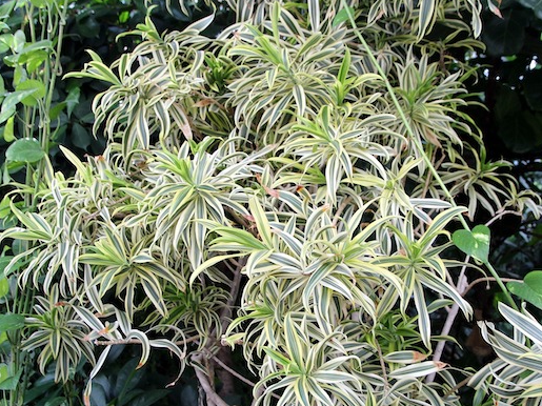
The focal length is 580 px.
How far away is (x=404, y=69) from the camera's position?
1.24m

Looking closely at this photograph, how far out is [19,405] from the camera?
127cm

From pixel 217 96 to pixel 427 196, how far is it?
0.53 meters

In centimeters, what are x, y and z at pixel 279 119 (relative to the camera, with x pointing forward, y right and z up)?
(120, 2, 17)

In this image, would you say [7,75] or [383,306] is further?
[7,75]

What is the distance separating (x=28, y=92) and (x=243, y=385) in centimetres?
96

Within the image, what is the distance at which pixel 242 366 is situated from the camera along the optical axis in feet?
5.15

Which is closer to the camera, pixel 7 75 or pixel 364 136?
pixel 364 136

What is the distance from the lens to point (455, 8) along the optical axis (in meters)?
1.24

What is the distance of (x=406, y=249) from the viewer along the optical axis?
89 cm

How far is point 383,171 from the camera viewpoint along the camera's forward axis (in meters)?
0.99

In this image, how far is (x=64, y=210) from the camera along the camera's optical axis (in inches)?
42.2

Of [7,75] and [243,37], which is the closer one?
[243,37]

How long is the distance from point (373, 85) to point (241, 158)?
358 mm

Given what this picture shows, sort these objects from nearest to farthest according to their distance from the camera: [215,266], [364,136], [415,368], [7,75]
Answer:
[415,368] → [364,136] → [215,266] → [7,75]

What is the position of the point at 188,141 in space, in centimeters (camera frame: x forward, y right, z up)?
(114, -16, 12)

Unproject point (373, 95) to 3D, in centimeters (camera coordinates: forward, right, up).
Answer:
(116, 21, 22)

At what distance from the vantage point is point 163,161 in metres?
0.98

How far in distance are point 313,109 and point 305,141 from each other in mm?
176

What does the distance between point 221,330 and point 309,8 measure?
71cm

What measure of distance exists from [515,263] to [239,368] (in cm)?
113

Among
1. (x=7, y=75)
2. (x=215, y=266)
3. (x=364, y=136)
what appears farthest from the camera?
(x=7, y=75)

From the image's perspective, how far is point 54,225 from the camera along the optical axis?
1122 mm
